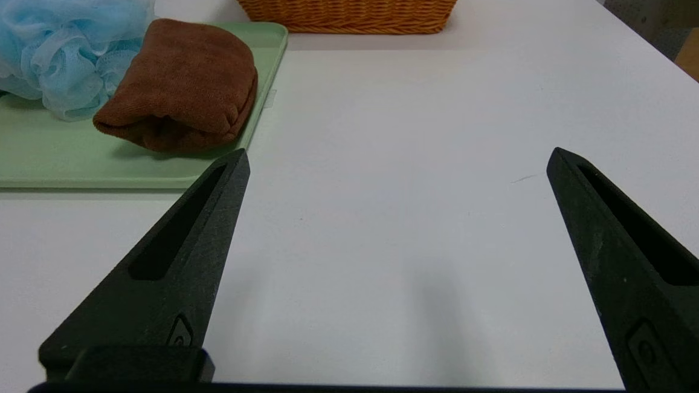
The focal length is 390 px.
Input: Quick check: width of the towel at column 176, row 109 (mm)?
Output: approx. 84 millimetres
